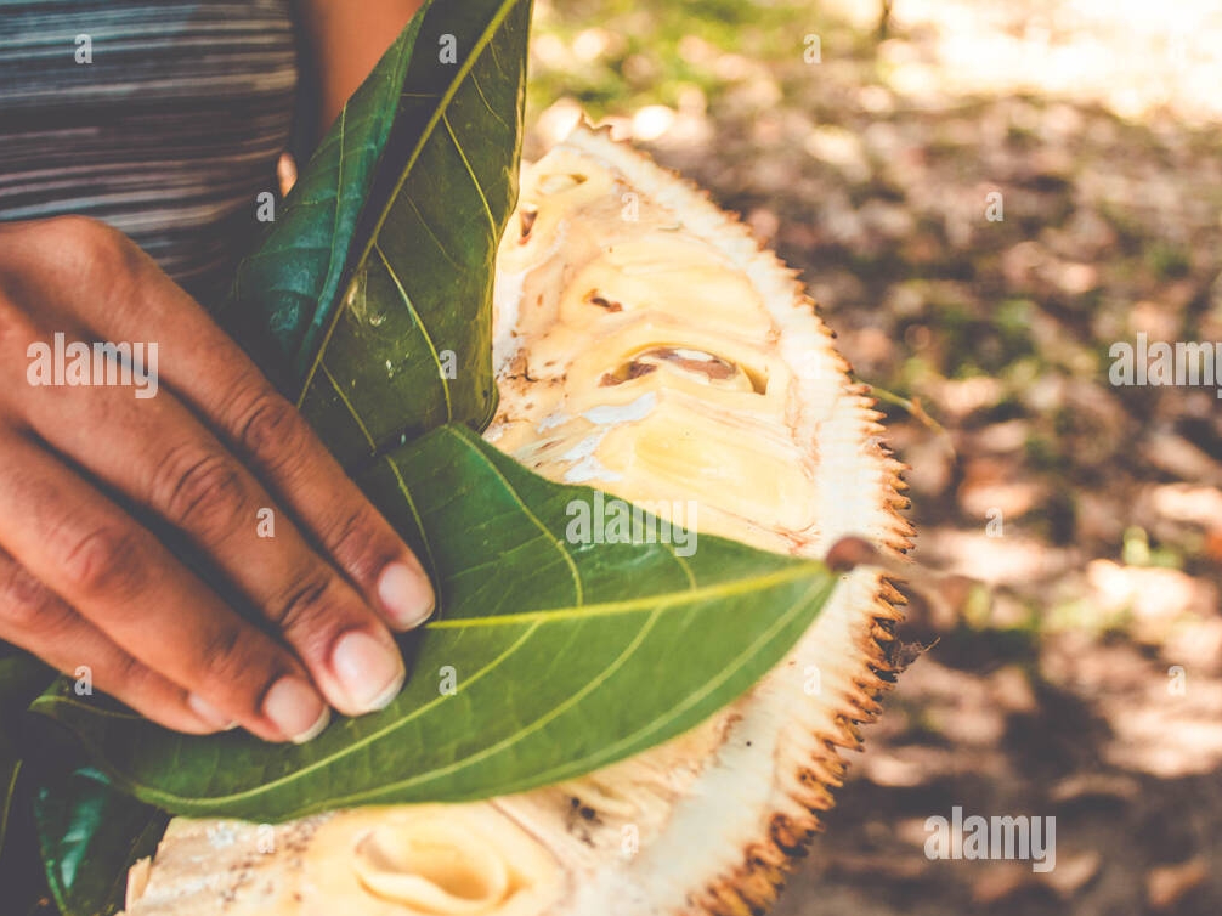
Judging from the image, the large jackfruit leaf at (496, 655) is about 17.1 centimetres long.
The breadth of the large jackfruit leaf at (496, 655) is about 8.4 centimetres.
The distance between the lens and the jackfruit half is 34.9 centimetres.
